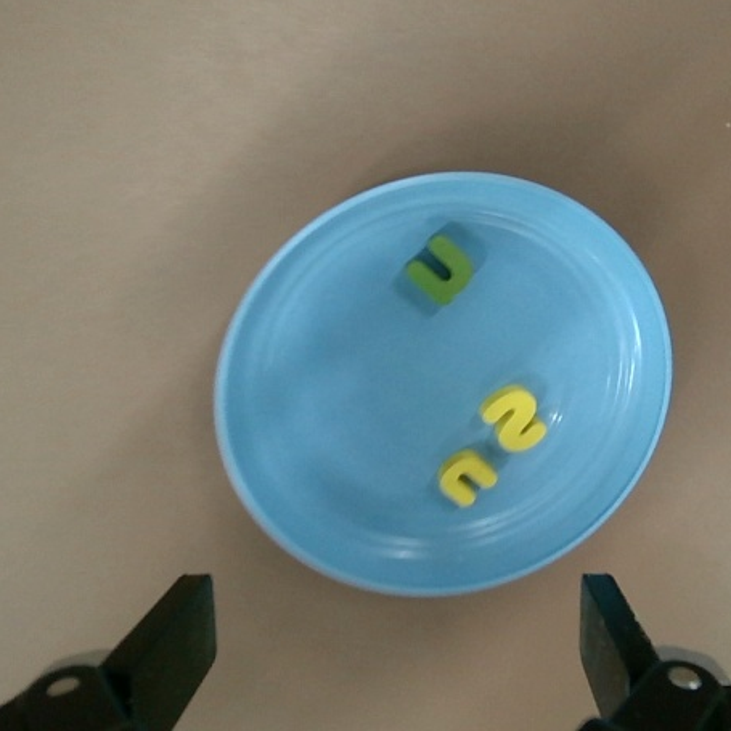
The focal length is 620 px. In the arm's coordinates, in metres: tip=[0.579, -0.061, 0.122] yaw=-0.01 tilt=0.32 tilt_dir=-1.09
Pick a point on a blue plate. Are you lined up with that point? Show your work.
Blue plate: pixel (338, 394)
Going straight down, the gripper lands at: (371, 392)
Error right in the image ≈ -0.015 m
Error up in the image ≈ 0.001 m
Image right, in the arm's axes = (cos(yaw), sin(yaw)) = (cos(-0.01), sin(-0.01)) = (1.000, -0.010)
Image up, in the arm's axes = (-sin(yaw), cos(yaw)) = (0.010, 1.000)
Move = error right × image right + error up × image up = -0.015 × (1.000, -0.010) + 0.001 × (0.010, 1.000) = (-0.015, 0.001) m
New position = tip + move = (0.579, -0.061) + (-0.015, 0.001) = (0.564, -0.060) m
Distance to move = √((-0.015)² + 0.001²) = 0.015 m
Lined up (within 0.02 m)? 0.015 < 0.02, so yes
